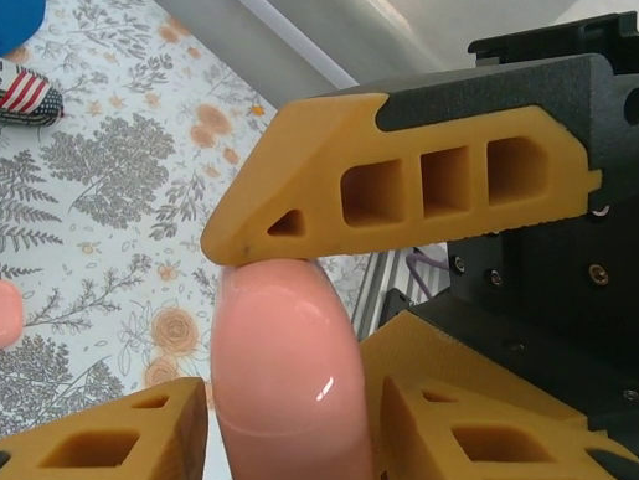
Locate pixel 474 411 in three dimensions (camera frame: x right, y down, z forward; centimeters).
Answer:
(2.3, 2.5, 7.5)

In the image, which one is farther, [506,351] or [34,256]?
[34,256]

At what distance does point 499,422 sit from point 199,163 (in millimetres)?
469

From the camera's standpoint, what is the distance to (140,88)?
50.7 cm

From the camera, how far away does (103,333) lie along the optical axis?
340mm

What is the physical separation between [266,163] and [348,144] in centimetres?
1.7

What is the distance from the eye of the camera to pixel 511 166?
8.4cm

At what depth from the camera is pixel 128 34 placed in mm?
544

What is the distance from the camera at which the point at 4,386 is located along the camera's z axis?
0.282m

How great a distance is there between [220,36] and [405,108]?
0.749 meters

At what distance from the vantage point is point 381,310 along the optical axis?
0.572 m

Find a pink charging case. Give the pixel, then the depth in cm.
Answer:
[288, 382], 6.3 cm

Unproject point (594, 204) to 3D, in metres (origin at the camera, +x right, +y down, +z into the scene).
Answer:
(0.046, -0.006, 0.084)

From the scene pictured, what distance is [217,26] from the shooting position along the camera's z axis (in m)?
0.732

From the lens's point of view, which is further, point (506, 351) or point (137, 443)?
point (506, 351)

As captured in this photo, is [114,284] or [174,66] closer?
[114,284]

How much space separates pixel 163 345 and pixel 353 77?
521mm

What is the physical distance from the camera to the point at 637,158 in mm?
86
